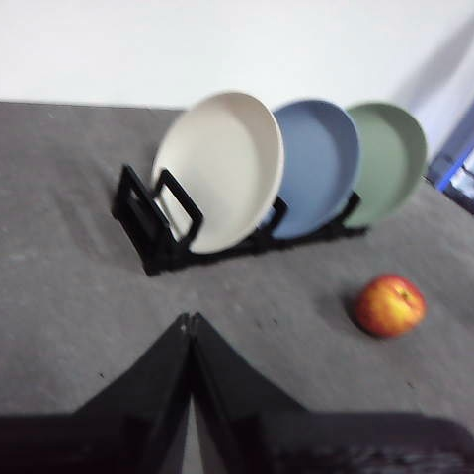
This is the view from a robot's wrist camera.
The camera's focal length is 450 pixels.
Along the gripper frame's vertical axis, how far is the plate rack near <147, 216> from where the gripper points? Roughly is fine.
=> It's 0.09 metres down in the gripper's frame.
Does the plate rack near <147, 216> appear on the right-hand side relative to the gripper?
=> No
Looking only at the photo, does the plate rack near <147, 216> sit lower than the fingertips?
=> No.
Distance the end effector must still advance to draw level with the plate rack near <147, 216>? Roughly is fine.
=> Around 0.41 metres forward.
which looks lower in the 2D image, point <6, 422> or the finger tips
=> Point <6, 422> is lower in the 2D image.
